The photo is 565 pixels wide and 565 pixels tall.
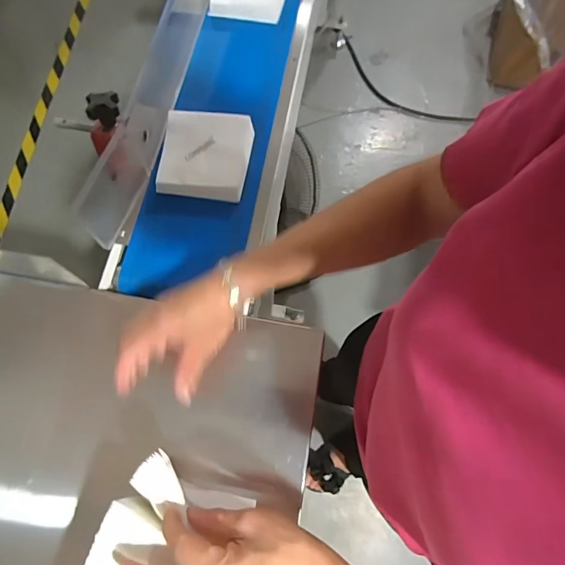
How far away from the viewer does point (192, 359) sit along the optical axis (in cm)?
36.6

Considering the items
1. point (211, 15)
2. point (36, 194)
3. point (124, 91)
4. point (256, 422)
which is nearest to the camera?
point (211, 15)

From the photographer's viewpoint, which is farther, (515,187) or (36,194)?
(36,194)

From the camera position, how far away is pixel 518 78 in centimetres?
172.1

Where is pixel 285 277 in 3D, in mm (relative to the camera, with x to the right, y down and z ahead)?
(0, -4, 392)

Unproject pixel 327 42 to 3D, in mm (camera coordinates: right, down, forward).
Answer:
(173, -980, 1692)

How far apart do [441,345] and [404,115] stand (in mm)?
1568

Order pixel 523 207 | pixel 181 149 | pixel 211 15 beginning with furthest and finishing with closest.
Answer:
1. pixel 211 15
2. pixel 181 149
3. pixel 523 207

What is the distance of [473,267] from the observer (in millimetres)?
229

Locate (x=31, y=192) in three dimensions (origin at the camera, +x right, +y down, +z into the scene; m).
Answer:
(-0.974, -0.345, 1.473)

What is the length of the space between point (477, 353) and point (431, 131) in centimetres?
156.5

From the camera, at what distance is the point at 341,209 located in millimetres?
383

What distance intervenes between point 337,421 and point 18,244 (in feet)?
4.560

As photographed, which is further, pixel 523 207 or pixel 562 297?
pixel 523 207

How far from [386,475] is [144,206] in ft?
1.490

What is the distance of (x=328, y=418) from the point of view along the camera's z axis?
1294 millimetres

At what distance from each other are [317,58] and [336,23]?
141mm

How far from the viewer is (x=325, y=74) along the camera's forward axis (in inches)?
66.47

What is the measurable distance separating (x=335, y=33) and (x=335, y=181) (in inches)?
25.49

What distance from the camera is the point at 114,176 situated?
53.4 cm

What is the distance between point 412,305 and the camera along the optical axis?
0.880 feet

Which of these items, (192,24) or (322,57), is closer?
(192,24)

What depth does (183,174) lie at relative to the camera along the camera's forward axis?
534 mm
